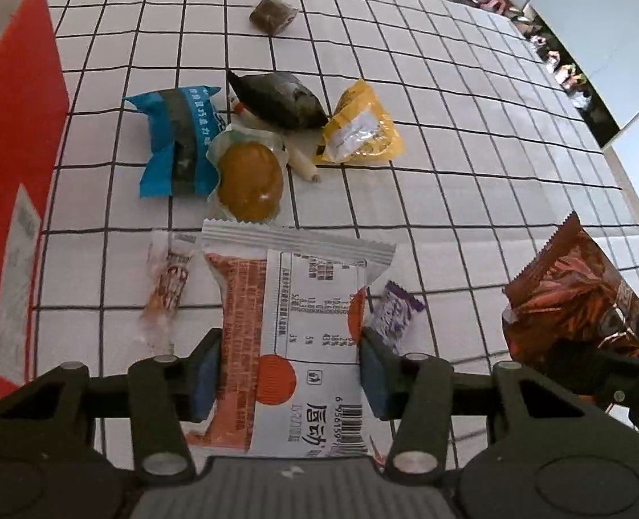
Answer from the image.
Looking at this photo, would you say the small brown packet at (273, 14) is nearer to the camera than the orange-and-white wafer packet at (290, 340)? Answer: no
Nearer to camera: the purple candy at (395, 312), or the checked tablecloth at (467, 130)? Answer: the purple candy
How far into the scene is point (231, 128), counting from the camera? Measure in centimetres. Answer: 22.5 cm
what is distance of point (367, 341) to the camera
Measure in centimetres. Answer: 12.6 cm
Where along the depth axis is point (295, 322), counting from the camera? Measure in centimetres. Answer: 13.1 cm
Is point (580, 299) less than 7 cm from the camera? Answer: no
